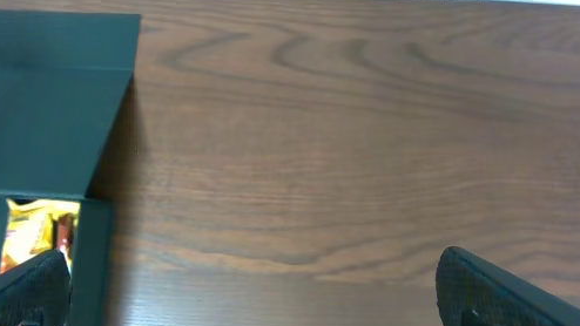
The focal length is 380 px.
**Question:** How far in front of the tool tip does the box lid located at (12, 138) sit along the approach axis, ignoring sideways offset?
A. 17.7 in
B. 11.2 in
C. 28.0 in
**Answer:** B

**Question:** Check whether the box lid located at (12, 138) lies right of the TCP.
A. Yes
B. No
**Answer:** B

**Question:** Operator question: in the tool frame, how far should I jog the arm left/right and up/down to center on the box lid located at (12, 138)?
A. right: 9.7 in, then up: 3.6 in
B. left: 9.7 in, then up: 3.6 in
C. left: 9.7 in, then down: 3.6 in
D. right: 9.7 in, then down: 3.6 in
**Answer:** C

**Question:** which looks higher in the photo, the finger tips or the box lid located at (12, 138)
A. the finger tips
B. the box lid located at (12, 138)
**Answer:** B

